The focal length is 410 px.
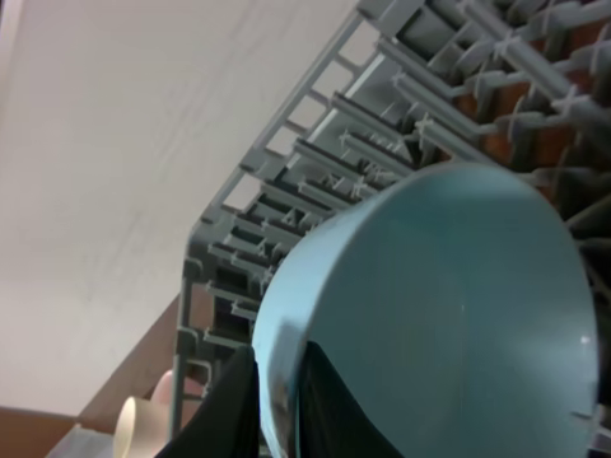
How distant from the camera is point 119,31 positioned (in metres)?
0.424

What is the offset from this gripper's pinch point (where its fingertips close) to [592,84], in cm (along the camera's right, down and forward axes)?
(17.3, -11.7, 15.5)

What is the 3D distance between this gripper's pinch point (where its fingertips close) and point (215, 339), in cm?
31.4

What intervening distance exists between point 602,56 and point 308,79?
0.209 metres

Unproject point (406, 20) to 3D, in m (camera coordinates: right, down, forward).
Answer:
(0.082, -0.169, 0.342)

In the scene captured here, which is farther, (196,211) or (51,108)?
(196,211)

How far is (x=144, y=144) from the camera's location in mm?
529

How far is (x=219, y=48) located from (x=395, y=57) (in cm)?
20.6

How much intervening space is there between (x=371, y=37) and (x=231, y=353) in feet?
1.095

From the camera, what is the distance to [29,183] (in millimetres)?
555

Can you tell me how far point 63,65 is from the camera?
443 mm

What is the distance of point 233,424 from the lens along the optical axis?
60 millimetres

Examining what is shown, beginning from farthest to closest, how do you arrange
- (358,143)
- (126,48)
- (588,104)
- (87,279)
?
1. (87,279)
2. (126,48)
3. (358,143)
4. (588,104)

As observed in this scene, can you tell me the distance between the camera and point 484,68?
313 mm

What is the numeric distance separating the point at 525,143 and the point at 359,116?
0.127 m

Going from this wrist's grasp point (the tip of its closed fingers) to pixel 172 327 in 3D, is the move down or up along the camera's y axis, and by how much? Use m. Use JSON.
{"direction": "down", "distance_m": 0.148}

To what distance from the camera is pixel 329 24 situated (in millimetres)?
444

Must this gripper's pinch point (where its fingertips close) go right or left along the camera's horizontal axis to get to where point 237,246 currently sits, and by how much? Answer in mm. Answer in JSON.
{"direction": "left", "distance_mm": 78}

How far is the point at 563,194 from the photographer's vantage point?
0.772 ft

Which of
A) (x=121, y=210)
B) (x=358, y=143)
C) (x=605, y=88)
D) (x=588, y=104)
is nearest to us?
(x=588, y=104)

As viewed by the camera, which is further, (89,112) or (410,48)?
(89,112)

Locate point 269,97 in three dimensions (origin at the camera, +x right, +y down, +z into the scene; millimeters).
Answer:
(-45, -161, 501)

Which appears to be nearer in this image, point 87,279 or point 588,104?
point 588,104

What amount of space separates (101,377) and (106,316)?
1.016 feet

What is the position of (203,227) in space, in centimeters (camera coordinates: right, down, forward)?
(-12.5, -0.2, 49.4)

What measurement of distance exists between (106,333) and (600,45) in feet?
3.022

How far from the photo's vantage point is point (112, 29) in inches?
16.61
